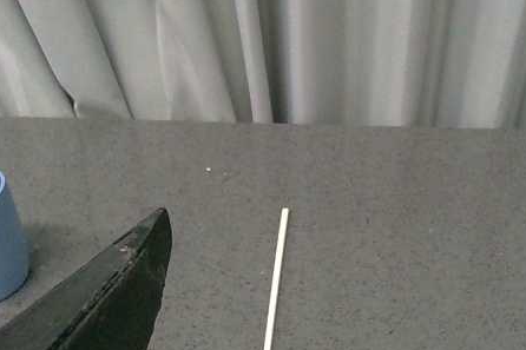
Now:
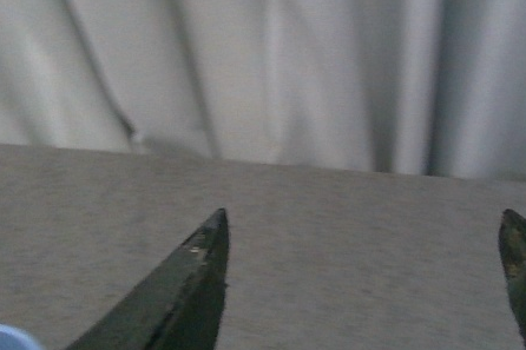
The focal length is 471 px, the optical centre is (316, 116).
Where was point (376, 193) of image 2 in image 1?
[238, 136]
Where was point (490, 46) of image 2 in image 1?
[295, 34]
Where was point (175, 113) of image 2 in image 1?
[101, 88]
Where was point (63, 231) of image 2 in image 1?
[24, 165]
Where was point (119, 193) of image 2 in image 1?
[64, 143]
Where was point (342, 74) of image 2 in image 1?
[207, 56]
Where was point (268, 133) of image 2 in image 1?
[165, 99]
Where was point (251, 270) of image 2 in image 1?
[146, 179]
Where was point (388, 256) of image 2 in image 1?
[234, 168]
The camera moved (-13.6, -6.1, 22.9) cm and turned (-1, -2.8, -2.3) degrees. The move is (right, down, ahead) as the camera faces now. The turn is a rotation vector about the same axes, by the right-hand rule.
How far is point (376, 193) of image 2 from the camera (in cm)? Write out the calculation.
In image 1: (238, 136)
Lens distortion: small
With the camera's turn undone = (238, 136) rotated by (1, 2.8, 2.3) degrees = (261, 125)
Shift in x = 261 - 376 = -115 px
Pixels from centre = 261 - 316 = -55 px
Depth = (focal length * move right - pixels from centre * move ahead) / shift = (471 * (-13.6) - (-55) * 22.9) / (-115) = (-6405.6 - (-1259.5)) / (-115) = -5146.1 / (-115) = 44.7 cm
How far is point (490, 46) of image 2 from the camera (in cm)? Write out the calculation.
In image 1: (295, 34)
Lens distortion: small
With the camera's turn undone = (295, 34) rotated by (1, 2.8, 2.3) degrees = (321, 25)
Shift in x = 321 - 490 = -169 px
Pixels from centre = 321 - 316 = 5 px
Depth = (focal length * move right - pixels from centre * move ahead) / shift = (471 * (-13.6) - 5 * 22.9) / (-169) = (-6405.6 - 114.5) / (-169) = -6520.1 / (-169) = 38.6 cm
